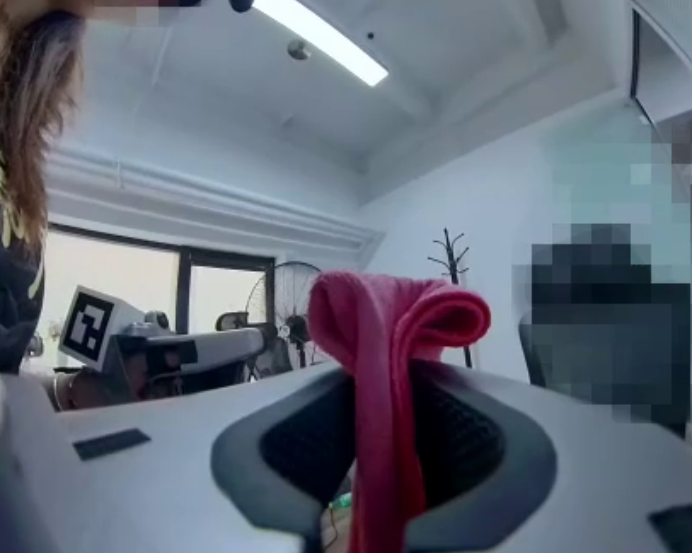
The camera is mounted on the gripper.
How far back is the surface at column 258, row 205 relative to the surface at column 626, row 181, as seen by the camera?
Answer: 105 centimetres.
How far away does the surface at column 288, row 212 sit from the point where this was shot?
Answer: 230 centimetres.
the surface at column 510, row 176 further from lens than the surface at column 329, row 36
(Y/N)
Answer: Y.
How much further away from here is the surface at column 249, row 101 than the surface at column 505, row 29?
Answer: 92 centimetres.
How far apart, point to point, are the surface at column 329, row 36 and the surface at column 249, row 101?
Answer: 150 centimetres.
